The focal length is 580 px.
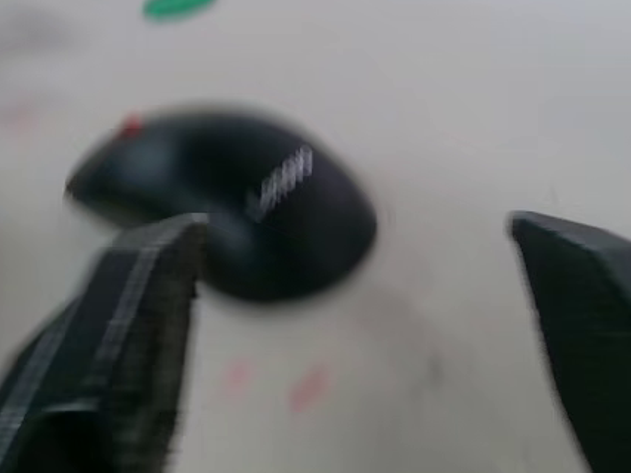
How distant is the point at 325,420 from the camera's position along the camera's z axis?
13.5cm

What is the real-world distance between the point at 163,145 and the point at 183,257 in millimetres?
104

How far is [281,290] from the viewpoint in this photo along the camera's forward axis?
161 millimetres

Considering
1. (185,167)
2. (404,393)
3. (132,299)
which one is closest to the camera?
(132,299)

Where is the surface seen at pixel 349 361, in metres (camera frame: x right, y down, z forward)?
(0.008, 0.031, 0.147)

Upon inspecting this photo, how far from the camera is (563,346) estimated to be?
84 mm

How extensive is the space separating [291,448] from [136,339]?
74 millimetres

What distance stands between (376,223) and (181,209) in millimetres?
60

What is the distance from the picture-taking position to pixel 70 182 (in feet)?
0.66

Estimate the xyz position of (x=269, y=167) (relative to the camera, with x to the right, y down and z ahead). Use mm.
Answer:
(-14, -20, 169)

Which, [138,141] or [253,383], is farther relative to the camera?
[138,141]

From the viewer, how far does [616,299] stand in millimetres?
70

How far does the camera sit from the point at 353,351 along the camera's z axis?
0.15 metres

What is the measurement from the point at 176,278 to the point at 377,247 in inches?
3.94

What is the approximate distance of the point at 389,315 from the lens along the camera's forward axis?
0.15 metres

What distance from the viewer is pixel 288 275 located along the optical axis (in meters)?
0.16

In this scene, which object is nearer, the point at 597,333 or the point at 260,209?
the point at 597,333

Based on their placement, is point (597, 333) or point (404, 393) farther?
point (404, 393)

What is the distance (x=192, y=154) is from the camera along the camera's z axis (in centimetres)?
17.8

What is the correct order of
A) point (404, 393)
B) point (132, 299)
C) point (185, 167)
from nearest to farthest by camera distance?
point (132, 299)
point (404, 393)
point (185, 167)

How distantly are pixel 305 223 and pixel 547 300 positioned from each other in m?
0.08

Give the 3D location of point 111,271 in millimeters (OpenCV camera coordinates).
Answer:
(-26, 4, 72)

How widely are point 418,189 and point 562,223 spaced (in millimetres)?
101
